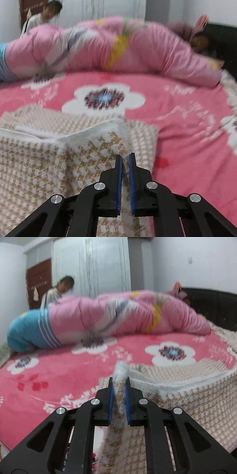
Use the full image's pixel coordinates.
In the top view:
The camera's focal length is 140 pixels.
In this image, which is closer: pixel x=130, y=66 or pixel x=163, y=146?
=> pixel x=163, y=146
Has pixel x=143, y=67 got more than 300 mm of space between it and the camera?
=> yes
Range to pixel x=182, y=35? In millimetres, please. Roughly is fine.
=> about 813 mm
Quick one: depth of pixel x=160, y=74? In millimetres, please. Roughly is fine.
=> about 623 mm
depth of pixel x=179, y=82
In millimetres, please. Roughly is fine.
=> about 562 mm
How far into the scene is pixel x=228, y=87, counting from the camera? In millimetres, please. Roughly is fine.
=> about 497 mm
